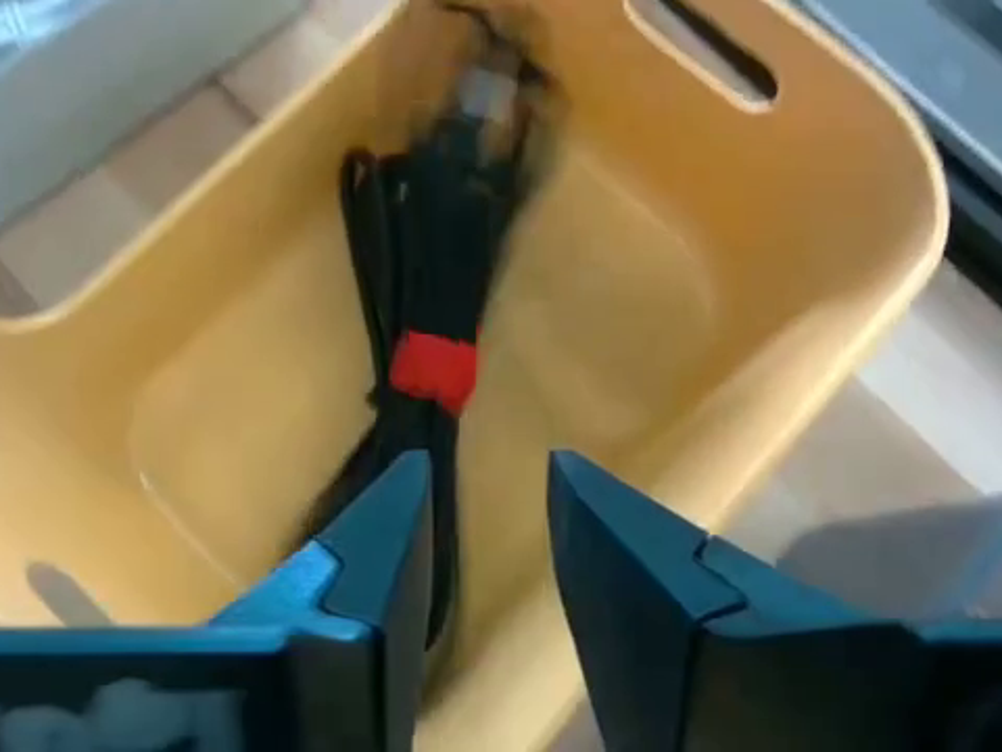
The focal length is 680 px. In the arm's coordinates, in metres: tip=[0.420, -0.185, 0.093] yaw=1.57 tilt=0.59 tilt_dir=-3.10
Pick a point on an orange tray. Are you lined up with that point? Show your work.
Orange tray: at (819, 230)
Spot straight below the gripper: (483, 511)
Error right in the picture: about 0.083 m
Error up in the picture: about 0.066 m
Picture right, in the arm's axes = (cos(yaw), sin(yaw)) = (cos(1.57), sin(1.57)) = (0.001, 1.000)
Picture up, in the arm's axes = (-sin(yaw), cos(yaw)) = (-1.000, 0.001)
Move = error right * picture right + error up * picture up = 0.083 * (0.001, 1.000) + 0.066 * (-1.000, 0.001) = (-0.066, 0.083) m
New position = tip + move = (0.420, -0.185) + (-0.066, 0.083) = (0.354, -0.102) m
Length of the move = sqrt((-0.066)^2 + 0.083^2) = 0.106 m
Lined up (within 0.02 m)? 0.106 >= 0.02, so no
